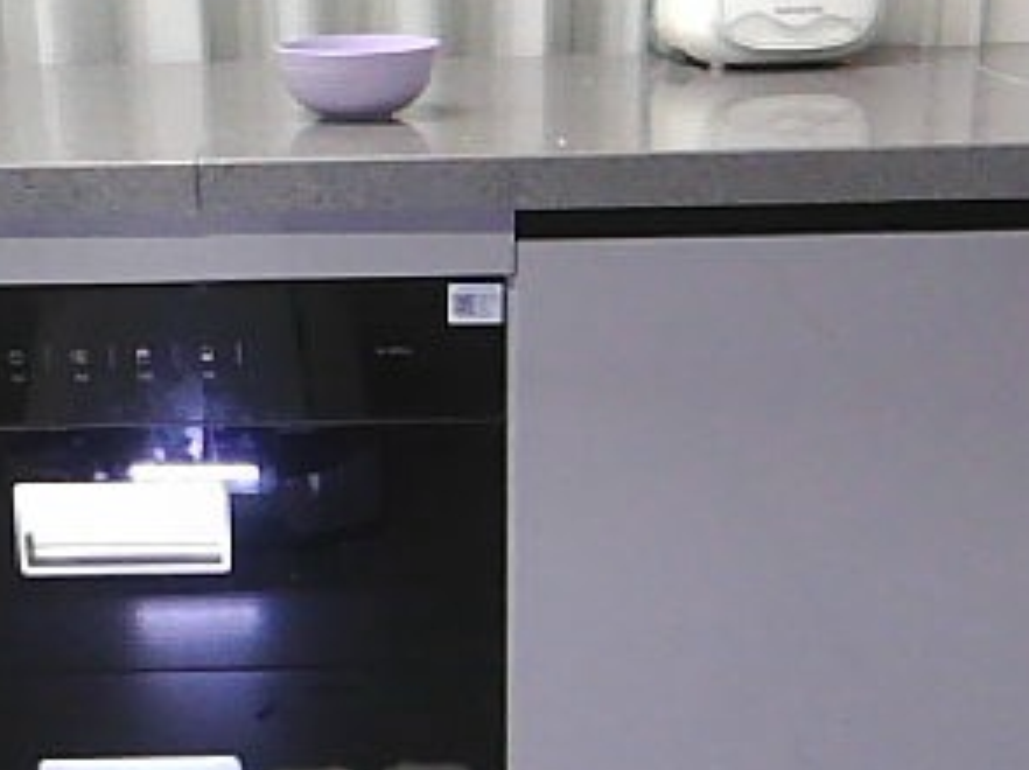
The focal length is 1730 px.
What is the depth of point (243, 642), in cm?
134.8
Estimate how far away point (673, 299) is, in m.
1.24
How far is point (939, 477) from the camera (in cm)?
128.7
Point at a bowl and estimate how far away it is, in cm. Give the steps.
Pixel: (348, 78)
Edge pixels: (285, 77), (428, 77)
Size in pixels = 428 - 285 = 143 px
Real size ~ 11.1 cm
Distance from the camera = focal length * real size / size in pixels = 1730 * 11.1 / 143 = 134.3 cm
